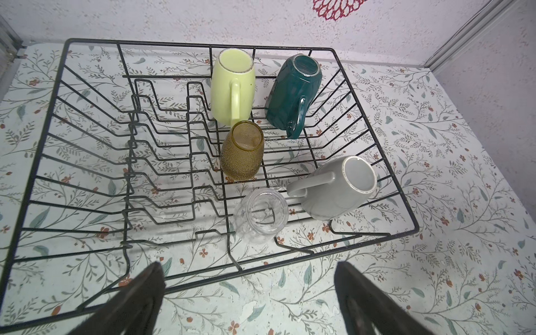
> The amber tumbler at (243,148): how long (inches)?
3.7
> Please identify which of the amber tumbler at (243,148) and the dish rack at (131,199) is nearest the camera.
amber tumbler
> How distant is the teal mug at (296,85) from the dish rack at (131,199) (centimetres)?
32.2
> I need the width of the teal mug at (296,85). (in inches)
2.9
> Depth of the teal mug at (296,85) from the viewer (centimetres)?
30.5
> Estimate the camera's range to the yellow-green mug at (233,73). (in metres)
0.283
